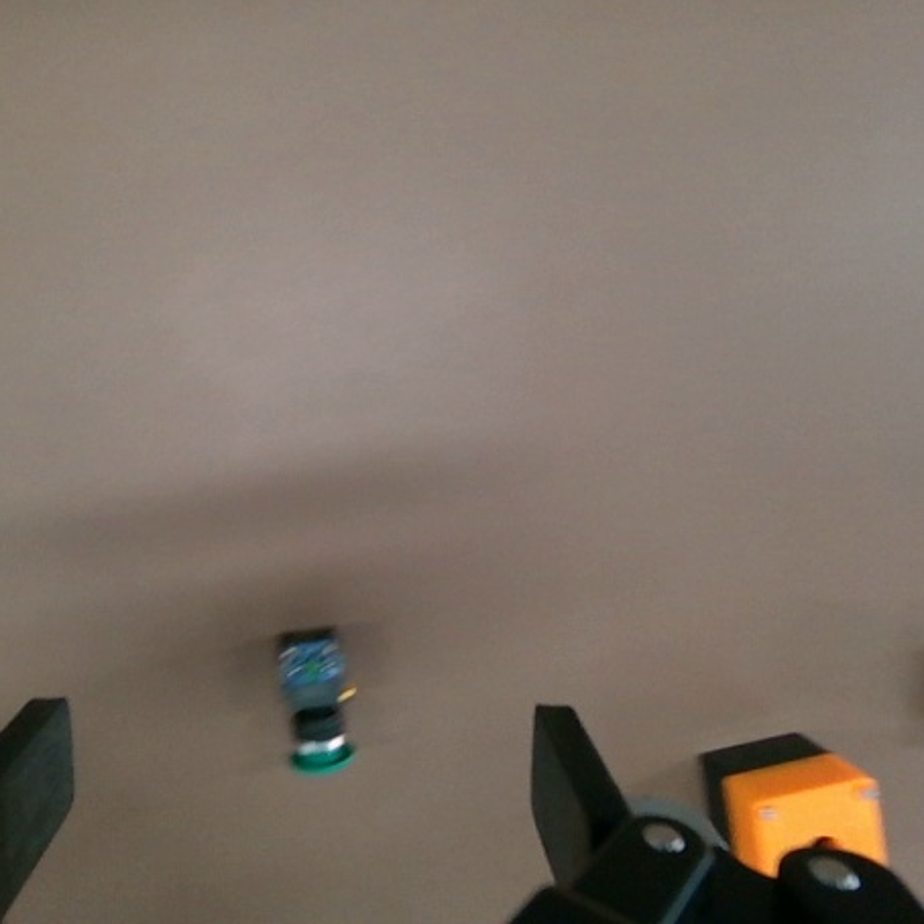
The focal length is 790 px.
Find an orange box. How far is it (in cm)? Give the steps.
Location: (804, 800)
Edge pixels: (710, 816), (880, 793)
Apparent size = sqrt((880 - 710)**2 + (816 - 793)**2) = 172 px
Physical size ~ 9.7 cm
Depth = focal length * physical size / apparent size = 790 * 9.7 / 172 = 44.6 cm
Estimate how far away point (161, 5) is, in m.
0.449
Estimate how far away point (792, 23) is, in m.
0.479
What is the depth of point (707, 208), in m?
0.482
